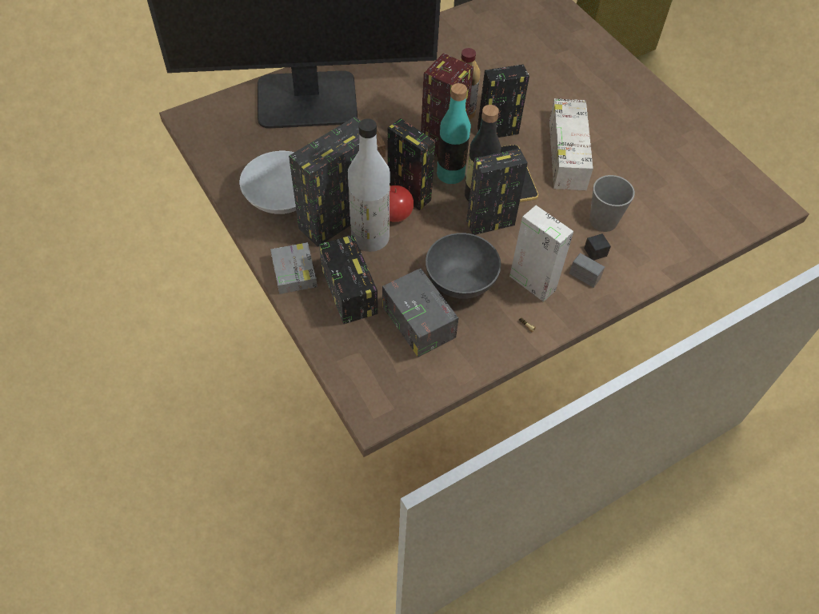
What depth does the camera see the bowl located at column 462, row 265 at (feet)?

5.2

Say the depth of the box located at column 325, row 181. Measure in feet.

4.9

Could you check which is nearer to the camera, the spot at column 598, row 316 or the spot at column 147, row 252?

spot at column 598, row 316

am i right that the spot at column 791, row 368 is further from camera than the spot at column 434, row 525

Yes

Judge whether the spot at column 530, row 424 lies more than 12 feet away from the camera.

No

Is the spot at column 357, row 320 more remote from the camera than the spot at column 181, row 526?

No

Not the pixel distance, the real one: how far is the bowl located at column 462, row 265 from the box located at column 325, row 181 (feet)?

1.0

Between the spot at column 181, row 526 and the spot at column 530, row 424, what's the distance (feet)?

3.1

